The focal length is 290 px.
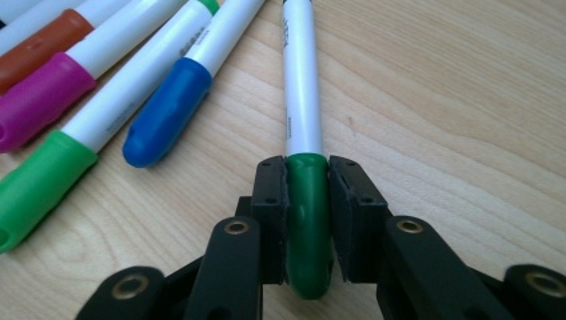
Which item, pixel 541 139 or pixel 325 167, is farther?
pixel 541 139

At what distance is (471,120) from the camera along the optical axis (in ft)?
0.421

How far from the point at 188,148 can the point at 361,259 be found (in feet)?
0.269

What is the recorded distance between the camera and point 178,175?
4.60 inches

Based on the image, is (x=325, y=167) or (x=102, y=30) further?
(x=102, y=30)

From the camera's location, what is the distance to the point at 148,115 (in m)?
0.110

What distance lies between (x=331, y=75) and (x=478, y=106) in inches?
2.68

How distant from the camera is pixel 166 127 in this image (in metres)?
0.110

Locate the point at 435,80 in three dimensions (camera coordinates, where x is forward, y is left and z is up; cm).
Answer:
(13.6, -7.2, 3.7)

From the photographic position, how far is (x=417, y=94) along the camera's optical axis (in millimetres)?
133

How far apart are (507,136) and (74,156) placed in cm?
17.7

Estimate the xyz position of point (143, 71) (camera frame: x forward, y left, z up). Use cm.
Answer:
(11.8, 5.7, 3.6)

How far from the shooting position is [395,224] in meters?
0.067

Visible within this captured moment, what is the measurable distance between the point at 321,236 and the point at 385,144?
59 mm

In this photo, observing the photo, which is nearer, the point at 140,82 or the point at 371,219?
the point at 371,219

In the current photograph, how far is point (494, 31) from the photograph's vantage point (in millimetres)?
148

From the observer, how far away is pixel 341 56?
141 millimetres

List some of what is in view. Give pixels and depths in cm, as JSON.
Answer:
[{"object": "green-capped marker", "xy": [303, 134], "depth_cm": 9.5}, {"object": "counter", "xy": [455, 100], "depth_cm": 13.2}]
